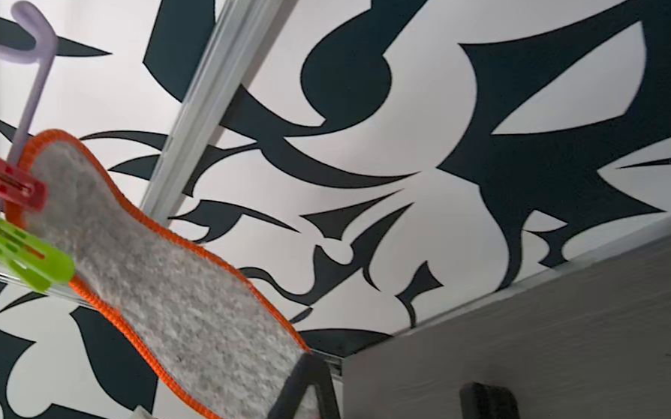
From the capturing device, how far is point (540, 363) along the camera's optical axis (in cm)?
58.5

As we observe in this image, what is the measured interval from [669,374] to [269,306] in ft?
1.12

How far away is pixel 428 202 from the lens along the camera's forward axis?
553mm

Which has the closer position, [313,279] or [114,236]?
[114,236]

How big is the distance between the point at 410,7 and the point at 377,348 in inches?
21.29

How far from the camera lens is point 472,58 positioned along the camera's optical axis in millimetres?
410

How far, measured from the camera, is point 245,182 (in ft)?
1.74

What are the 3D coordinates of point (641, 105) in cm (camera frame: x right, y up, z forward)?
(20.6, 7.2, 44.8)

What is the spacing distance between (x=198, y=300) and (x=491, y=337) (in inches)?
17.10

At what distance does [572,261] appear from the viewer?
2.014 feet

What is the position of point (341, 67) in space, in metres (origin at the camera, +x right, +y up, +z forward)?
(0.001, 0.104, 0.410)

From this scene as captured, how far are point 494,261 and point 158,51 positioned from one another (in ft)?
1.41

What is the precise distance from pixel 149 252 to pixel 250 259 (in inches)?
15.23

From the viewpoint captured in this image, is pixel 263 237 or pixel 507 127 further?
pixel 263 237

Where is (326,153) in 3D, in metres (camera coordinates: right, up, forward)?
(-0.013, 0.049, 0.493)

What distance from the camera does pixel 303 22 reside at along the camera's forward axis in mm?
372

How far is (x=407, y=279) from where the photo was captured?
0.68 metres

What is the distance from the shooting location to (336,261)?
25.86 inches

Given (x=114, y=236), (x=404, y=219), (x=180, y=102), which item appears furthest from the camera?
(x=404, y=219)

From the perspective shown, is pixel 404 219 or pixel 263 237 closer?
pixel 404 219

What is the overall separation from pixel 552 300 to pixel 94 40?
0.50m

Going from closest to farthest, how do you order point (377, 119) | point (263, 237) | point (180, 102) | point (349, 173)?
point (180, 102) < point (377, 119) < point (349, 173) < point (263, 237)

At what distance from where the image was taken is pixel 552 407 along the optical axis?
56.1 cm
